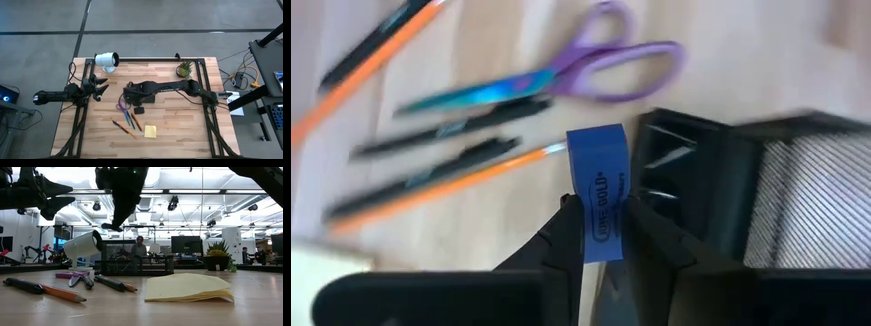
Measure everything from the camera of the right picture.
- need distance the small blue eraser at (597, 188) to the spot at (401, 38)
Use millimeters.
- ~192 mm
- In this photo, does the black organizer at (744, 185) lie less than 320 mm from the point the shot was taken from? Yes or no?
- yes
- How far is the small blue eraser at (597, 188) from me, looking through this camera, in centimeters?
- ~9.9 cm
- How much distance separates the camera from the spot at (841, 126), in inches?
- ~5.5 in
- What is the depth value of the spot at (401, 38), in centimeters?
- ~20.4 cm
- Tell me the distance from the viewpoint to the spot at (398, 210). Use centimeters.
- ~20.7 cm
